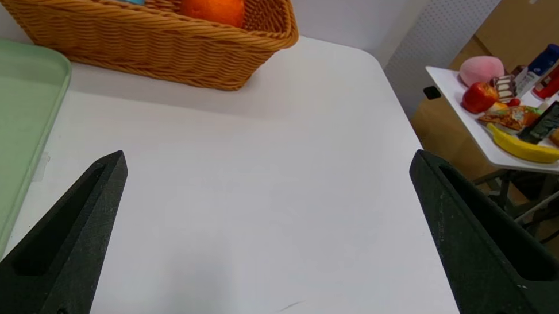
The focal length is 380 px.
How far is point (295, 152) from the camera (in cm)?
39.2
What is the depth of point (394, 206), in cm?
37.6
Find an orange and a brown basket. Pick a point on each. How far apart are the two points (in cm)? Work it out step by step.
Orange: at (212, 2), depth ≈ 39.2 cm
Brown basket: at (120, 36), depth ≈ 35.4 cm
Gap across the image ≈ 9.9 cm
Depth gap = 39.2 - 35.4 = 3.8 cm
Distance = √(gap across the image² + depth gap²) = √(9.9² + 3.8²) = 10.6 cm
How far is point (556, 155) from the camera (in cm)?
95.1
